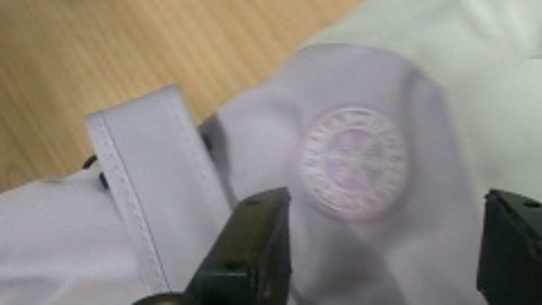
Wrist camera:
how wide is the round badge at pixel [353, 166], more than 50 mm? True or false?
False.
